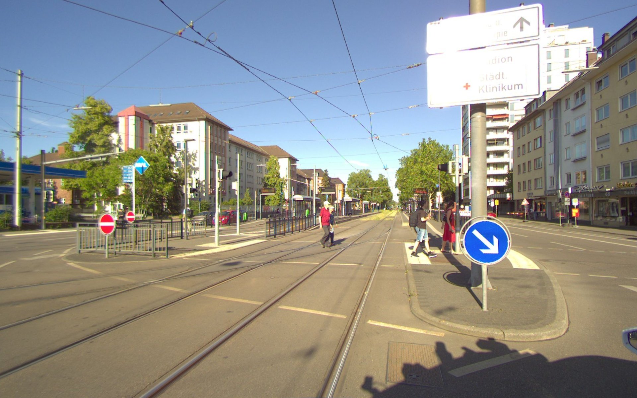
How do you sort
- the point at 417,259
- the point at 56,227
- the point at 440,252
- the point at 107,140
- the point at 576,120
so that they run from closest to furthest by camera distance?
the point at 417,259 < the point at 440,252 < the point at 56,227 < the point at 576,120 < the point at 107,140

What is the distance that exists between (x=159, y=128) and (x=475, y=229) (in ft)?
186

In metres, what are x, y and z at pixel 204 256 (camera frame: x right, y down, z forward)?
(-3.48, 1.59, 9.77)

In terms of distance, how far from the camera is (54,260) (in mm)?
9056

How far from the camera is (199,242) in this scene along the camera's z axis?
43.3 feet

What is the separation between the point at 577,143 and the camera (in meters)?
35.9

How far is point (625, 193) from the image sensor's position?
28.7 metres

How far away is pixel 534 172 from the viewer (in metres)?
45.7

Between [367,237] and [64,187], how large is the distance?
208 ft

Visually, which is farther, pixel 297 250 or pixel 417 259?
pixel 297 250

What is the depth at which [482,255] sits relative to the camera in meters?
4.67

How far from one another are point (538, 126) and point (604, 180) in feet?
52.9

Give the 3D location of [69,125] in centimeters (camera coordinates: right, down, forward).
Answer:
(-4235, -1224, 5495)

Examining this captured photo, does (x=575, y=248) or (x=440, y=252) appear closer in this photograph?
(x=440, y=252)

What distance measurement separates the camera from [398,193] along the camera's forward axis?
75923 millimetres

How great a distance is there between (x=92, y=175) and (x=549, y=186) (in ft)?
196

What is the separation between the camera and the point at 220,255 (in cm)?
1012

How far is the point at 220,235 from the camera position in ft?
53.1

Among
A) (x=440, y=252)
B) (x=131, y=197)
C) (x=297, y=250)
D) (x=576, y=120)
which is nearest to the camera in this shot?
(x=440, y=252)

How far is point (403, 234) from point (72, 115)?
62940mm

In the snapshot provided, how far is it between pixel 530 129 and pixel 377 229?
39.4 metres

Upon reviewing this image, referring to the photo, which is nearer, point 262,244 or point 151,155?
point 262,244

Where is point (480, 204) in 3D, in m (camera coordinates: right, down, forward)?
(35.23, 0.69, 72.16)
